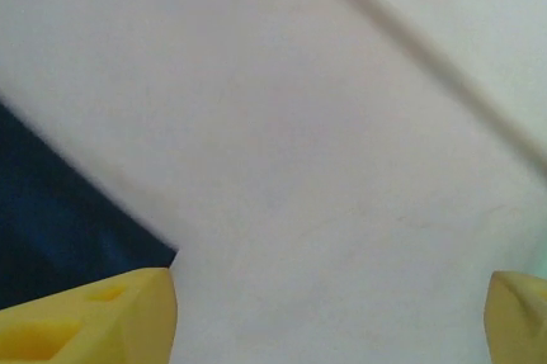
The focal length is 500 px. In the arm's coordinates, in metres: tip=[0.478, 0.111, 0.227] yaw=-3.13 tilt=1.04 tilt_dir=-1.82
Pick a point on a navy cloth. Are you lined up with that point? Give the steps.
Navy cloth: at (17, 230)
Going straight down, the gripper lands at: (170, 359)
Error right in the image ≈ -0.085 m
Error up in the image ≈ 0.055 m
Image right, in the arm's axes = (cos(yaw), sin(yaw)) = (cos(-3.13), sin(-3.13)) = (-1.000, -0.012)
Image up, in the arm's axes = (-sin(yaw), cos(yaw)) = (0.012, -1.000)
Move = error right × image right + error up × image up = -0.085 × (-1.000, -0.012) + 0.055 × (0.012, -1.000) = (0.086, -0.054) m
Target = tip + move = (0.478, 0.111) + (0.086, -0.054) = (0.564, 0.057) m
Distance to move = √(0.086² + (-0.054)²) = 0.102 m
Lined up (within 0.02 m)? 0.102 ≥ 0.02, so no
